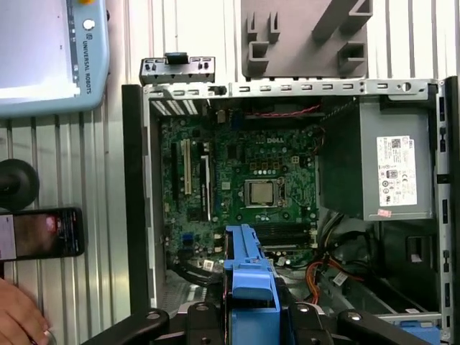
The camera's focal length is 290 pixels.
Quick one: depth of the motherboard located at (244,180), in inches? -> 17.7 in
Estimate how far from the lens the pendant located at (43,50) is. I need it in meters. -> 0.430 m
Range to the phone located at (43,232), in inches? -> 17.8 in
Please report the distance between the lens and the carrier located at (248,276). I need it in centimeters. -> 12.6 cm
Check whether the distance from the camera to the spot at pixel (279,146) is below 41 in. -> yep
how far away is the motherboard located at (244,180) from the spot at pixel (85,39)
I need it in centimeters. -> 32.1 cm
